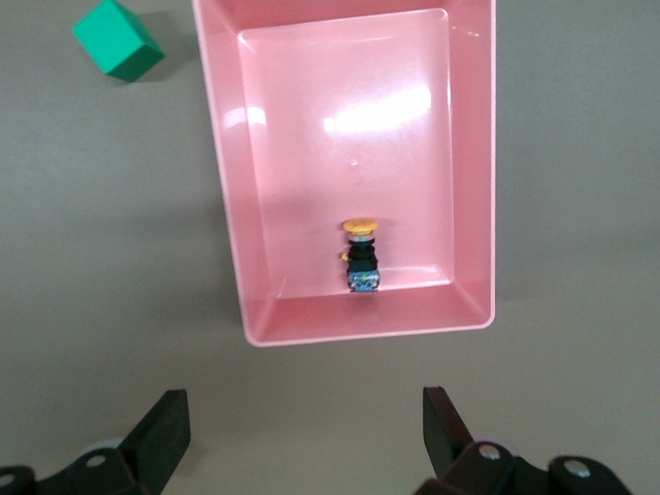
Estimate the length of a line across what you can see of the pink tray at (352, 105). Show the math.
True size ≈ 24.1 cm
Edges: (221, 172), (493, 172)
Size in pixels = 493 - 221 = 272 px
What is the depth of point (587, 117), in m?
0.427
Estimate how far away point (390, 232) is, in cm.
46.3
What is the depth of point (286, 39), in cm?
41.1
